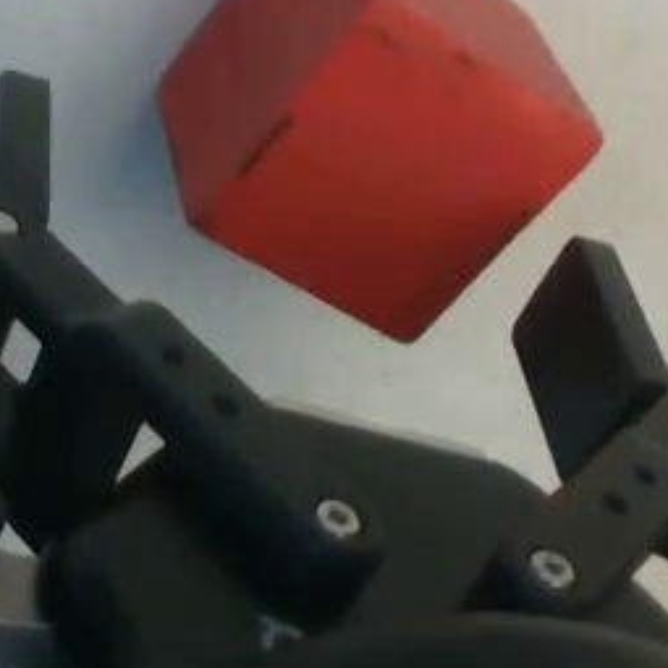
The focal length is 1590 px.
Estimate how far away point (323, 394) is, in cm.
34.8
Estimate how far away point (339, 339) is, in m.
0.34
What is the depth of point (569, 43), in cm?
29.8
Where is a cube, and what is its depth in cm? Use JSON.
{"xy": [375, 108], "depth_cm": 24.5}
